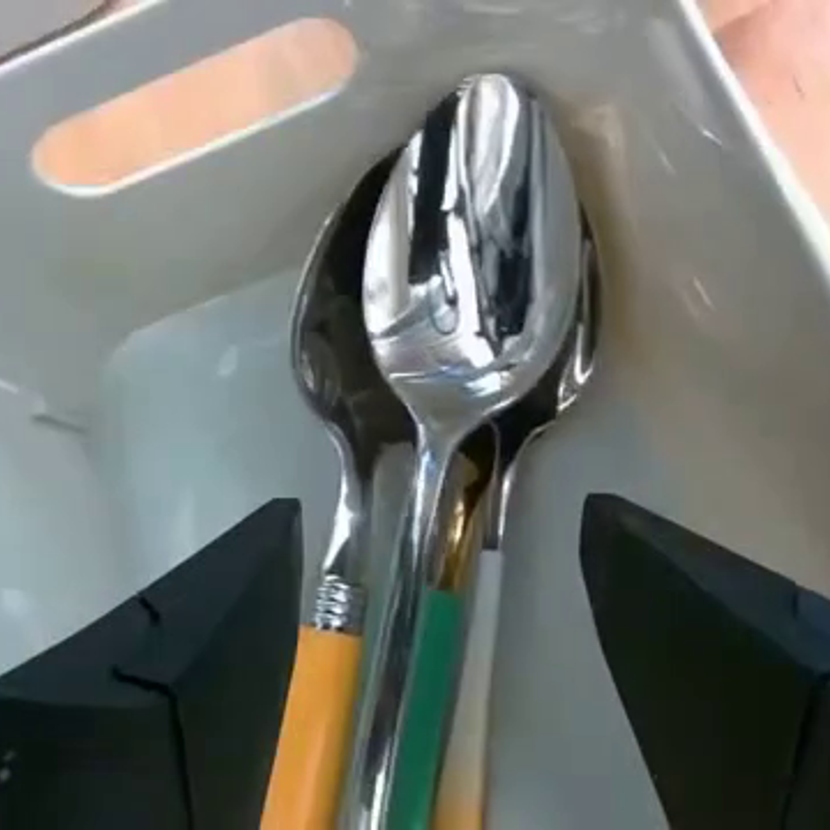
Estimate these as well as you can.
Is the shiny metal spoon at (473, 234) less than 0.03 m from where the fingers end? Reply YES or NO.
NO

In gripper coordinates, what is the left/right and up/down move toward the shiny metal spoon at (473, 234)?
0.005 m right, then 0.039 m up

